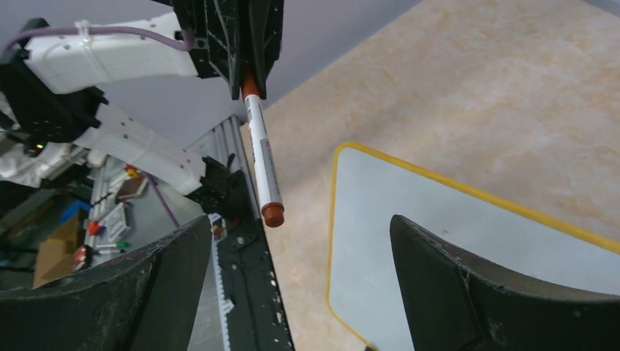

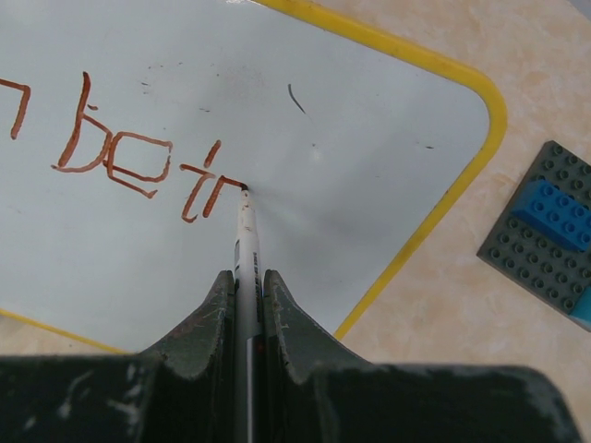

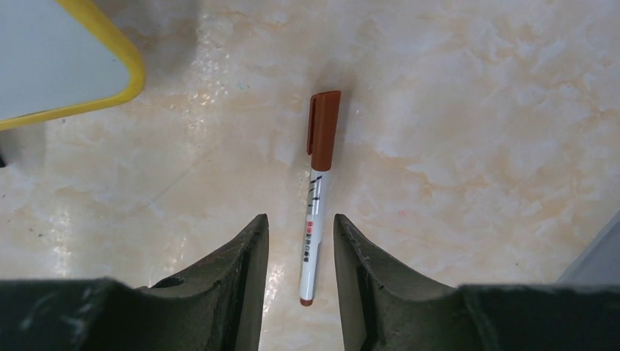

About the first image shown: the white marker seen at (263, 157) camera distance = 16 centimeters
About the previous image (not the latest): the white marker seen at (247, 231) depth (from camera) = 16 centimeters
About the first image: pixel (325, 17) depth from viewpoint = 76 centimeters
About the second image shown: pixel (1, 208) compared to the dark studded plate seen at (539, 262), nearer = Pixel (1, 208)
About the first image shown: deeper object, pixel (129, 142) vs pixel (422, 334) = Pixel (129, 142)
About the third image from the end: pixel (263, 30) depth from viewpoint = 22 centimeters
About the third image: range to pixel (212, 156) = 18 centimeters
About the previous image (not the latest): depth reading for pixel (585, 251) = 38 centimeters
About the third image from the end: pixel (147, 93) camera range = 76 centimeters
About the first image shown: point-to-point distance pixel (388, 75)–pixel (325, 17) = 23 centimeters
